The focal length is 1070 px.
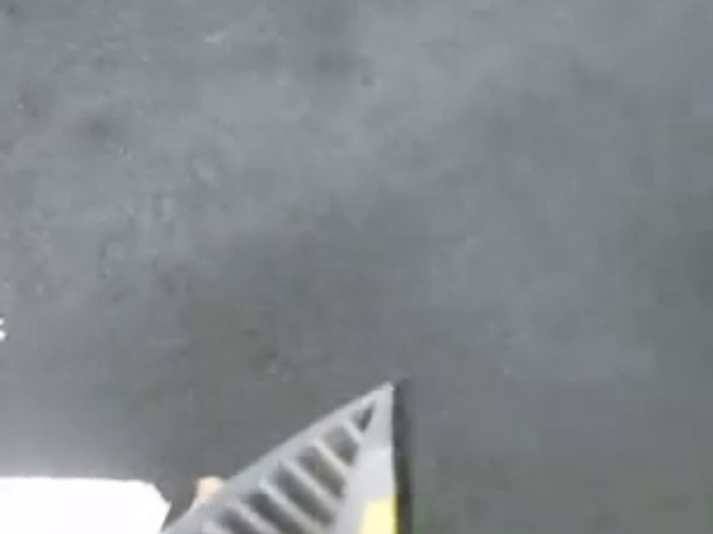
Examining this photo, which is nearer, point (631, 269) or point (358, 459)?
point (358, 459)

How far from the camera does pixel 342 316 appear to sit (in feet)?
0.725

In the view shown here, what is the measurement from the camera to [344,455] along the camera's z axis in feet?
0.392

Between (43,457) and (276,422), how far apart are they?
5.5 cm

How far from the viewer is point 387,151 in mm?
200

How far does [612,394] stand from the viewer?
0.222 m

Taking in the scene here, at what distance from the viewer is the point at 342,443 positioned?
4.74 inches

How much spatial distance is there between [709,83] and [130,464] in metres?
0.152

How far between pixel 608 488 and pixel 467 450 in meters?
0.033

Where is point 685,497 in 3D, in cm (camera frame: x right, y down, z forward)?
(7.3, 5.2, 23.4)

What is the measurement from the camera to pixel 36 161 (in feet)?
0.697

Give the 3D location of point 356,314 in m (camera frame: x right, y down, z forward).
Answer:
(0.000, 0.010, 0.220)

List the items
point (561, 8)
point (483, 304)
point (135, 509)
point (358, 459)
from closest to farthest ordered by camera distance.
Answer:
point (358, 459) < point (561, 8) < point (483, 304) < point (135, 509)

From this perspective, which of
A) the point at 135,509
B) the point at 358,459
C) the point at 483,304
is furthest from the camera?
the point at 135,509

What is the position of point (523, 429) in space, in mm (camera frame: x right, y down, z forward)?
(36, 35, 230)

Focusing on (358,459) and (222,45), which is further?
(222,45)

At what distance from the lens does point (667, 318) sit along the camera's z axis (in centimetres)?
21.0

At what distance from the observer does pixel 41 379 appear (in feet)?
0.790

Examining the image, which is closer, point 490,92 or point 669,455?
point 490,92

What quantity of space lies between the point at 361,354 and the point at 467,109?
6.0cm

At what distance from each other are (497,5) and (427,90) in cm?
2.0

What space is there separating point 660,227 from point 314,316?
0.072 m

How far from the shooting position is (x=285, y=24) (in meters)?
0.190
